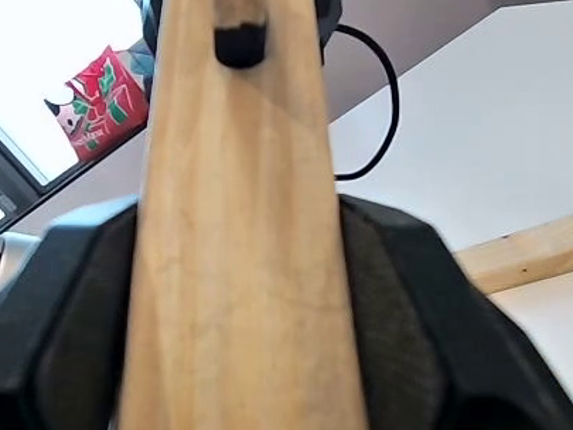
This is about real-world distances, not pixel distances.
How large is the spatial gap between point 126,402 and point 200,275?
2.4 cm

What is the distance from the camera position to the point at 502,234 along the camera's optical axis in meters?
0.395

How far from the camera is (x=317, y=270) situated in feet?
0.272

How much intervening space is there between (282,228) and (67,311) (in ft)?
0.138

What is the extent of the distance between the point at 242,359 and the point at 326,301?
1.8 centimetres

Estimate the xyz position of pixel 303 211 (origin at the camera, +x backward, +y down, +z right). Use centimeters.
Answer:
(-8.7, -0.1, 0.3)

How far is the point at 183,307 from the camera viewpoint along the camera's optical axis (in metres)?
0.077

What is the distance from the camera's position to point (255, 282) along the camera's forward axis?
0.264 ft

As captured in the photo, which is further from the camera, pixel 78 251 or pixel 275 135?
pixel 275 135

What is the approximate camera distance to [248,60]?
3.91 inches

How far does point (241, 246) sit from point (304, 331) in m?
0.019

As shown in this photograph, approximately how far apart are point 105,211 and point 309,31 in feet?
0.223

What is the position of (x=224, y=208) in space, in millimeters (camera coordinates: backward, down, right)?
(-86, -1, -13)

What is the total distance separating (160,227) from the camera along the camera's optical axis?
0.272 ft

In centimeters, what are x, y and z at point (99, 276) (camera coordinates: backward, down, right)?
(-6.8, 1.0, -3.1)

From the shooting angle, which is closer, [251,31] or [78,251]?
[78,251]

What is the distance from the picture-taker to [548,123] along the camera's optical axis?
1.612ft

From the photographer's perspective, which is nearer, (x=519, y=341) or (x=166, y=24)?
(x=519, y=341)

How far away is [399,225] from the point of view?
7.9 cm

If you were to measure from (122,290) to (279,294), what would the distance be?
2.9 cm

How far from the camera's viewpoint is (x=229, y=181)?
0.088 m
